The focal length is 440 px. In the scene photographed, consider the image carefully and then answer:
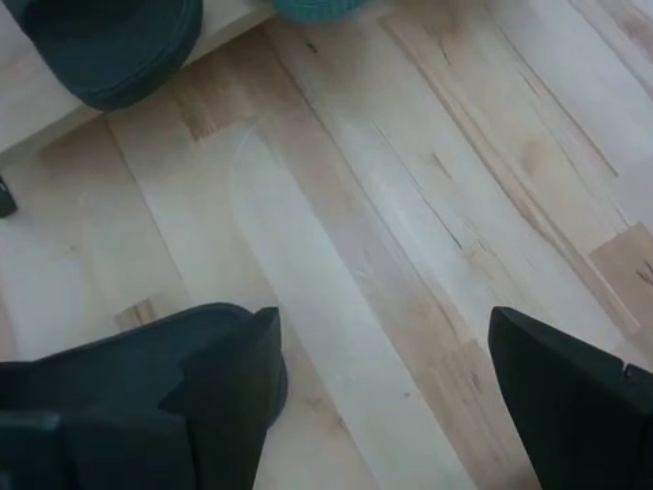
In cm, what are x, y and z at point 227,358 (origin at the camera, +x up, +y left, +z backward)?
(-1.9, 1.7, -7.6)

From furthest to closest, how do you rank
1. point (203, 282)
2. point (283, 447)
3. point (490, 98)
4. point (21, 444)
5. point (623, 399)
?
1. point (490, 98)
2. point (203, 282)
3. point (283, 447)
4. point (623, 399)
5. point (21, 444)

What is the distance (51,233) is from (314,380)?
184mm

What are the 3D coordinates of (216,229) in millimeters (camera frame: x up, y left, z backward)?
(10, 67, -274)

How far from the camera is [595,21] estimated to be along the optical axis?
315mm

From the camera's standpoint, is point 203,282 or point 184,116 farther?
point 184,116

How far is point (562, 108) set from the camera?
0.29 metres

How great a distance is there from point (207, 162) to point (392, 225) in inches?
4.92

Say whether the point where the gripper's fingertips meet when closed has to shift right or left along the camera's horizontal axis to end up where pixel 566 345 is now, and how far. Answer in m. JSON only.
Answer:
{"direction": "right", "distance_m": 0.030}

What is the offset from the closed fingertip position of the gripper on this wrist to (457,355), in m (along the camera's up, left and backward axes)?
(-0.044, -0.060, -0.140)

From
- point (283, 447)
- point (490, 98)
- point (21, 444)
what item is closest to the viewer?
point (21, 444)

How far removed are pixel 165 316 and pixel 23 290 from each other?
87 millimetres

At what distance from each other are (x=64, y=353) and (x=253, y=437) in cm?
18.6

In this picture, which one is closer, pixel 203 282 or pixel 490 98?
pixel 203 282

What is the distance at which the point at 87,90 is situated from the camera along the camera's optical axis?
229mm

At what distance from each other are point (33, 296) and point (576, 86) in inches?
14.74

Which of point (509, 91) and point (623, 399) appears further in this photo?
point (509, 91)

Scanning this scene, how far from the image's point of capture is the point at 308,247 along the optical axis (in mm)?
269

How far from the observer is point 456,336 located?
9.91 inches

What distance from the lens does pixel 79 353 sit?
227mm

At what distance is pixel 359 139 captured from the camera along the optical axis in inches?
11.42

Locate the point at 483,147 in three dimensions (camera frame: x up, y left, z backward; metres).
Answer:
(0.064, -0.103, -0.286)

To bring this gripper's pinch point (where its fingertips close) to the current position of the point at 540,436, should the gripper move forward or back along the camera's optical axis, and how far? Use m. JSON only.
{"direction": "back", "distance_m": 0.027}

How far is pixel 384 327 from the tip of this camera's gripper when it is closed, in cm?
15.0

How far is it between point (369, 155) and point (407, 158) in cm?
2.5

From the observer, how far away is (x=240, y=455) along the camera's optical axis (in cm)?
7.8

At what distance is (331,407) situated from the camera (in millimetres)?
242
